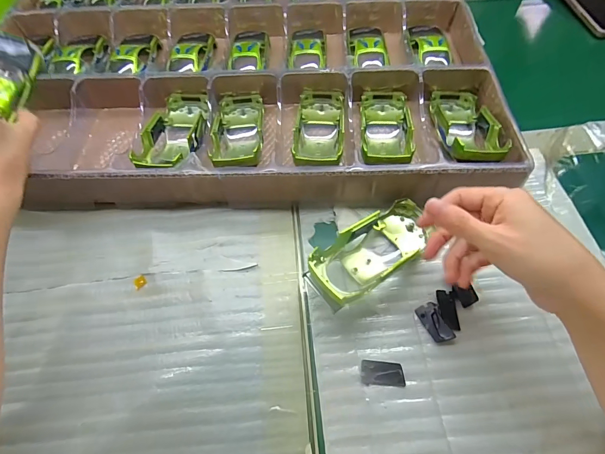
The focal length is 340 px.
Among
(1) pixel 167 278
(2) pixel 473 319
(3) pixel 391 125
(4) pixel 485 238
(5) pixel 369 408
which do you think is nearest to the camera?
(4) pixel 485 238

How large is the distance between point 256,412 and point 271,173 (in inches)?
8.05

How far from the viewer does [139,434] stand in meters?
0.256

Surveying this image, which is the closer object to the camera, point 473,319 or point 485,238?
point 485,238

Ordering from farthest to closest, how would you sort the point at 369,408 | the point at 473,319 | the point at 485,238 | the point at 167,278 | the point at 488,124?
the point at 488,124 > the point at 167,278 > the point at 473,319 > the point at 369,408 > the point at 485,238

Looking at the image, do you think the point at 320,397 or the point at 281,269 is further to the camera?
the point at 281,269

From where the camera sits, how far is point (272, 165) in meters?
0.328

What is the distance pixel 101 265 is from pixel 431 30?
1.677ft

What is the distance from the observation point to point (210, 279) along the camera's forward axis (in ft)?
1.049

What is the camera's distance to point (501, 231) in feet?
0.737

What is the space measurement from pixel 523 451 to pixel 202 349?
254 mm

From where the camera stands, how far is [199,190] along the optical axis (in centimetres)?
34.0

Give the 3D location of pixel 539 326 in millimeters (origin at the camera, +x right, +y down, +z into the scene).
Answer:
(192, 81, 275)

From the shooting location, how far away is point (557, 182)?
1.190 feet

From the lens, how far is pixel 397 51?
50.6cm

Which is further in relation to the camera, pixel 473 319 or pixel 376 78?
pixel 376 78

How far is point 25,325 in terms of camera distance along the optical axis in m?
0.316

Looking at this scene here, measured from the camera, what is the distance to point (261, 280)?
12.66 inches

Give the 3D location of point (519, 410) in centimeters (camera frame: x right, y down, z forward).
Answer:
(16.4, 13.9, 25.7)

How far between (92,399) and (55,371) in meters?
0.043

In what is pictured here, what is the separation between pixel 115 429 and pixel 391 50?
1.832ft

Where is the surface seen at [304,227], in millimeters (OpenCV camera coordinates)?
(2, 1, 349)

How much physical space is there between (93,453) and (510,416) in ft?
1.022
